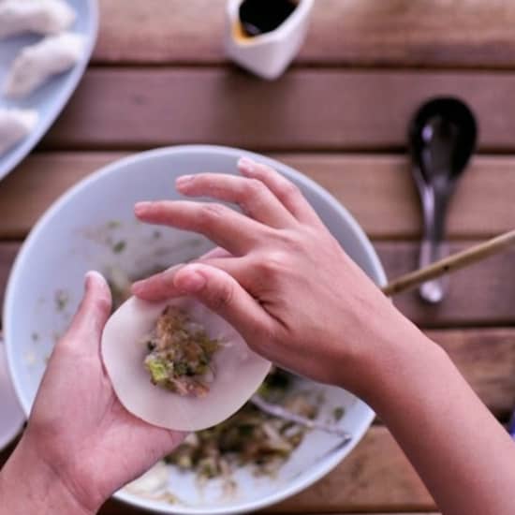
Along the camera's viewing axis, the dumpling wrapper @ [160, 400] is 71 cm out.
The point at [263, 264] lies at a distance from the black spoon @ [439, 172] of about 19 cm.
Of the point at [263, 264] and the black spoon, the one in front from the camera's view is the point at [263, 264].
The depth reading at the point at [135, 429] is 70 cm.
